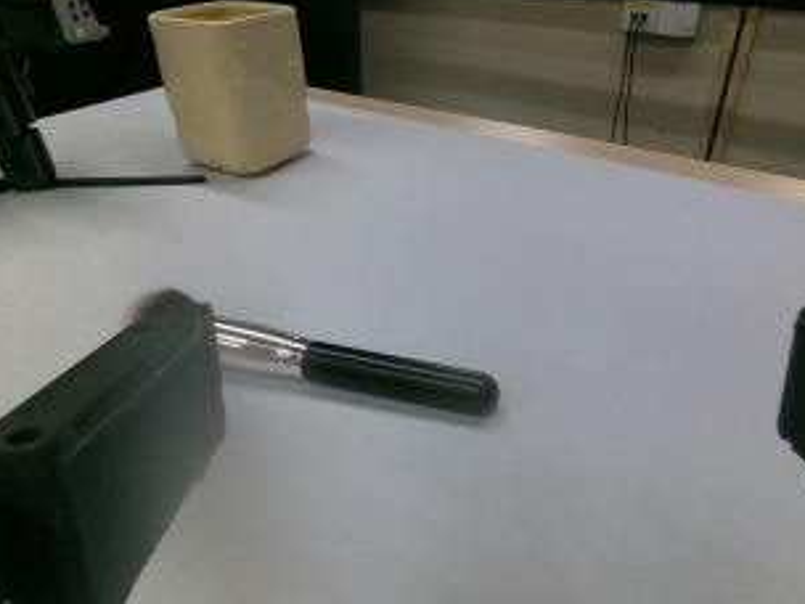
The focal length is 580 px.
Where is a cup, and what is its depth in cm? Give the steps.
Location: (234, 86)
Edges: (167, 97), (303, 78)
Span in the image = sqrt((303 - 167)^2 + (97 - 78)^2) = 137 px
Actual span ≈ 9.7 cm
Depth = focal length * actual span / span in the image = 580 * 9.7 / 137 = 41.1 cm
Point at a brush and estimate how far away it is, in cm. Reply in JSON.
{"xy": [350, 366], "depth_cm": 23.3}
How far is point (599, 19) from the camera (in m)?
1.394
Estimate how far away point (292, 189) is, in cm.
41.0
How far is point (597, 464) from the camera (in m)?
0.207
